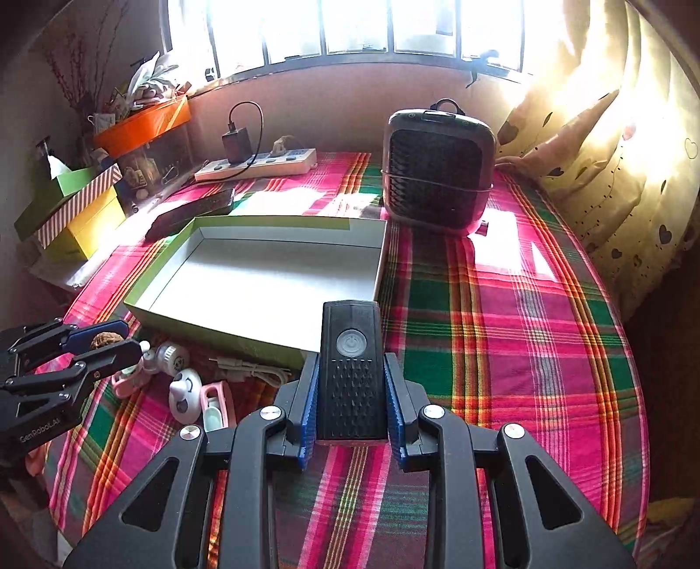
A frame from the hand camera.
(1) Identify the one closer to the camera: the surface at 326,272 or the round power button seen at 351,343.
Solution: round power button seen at 351,343
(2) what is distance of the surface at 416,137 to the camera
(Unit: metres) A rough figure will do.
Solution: 0.22
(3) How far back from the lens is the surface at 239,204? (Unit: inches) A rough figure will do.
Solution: 15
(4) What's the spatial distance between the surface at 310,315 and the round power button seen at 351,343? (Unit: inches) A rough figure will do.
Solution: 5
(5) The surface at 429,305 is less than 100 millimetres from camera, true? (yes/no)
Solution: No.
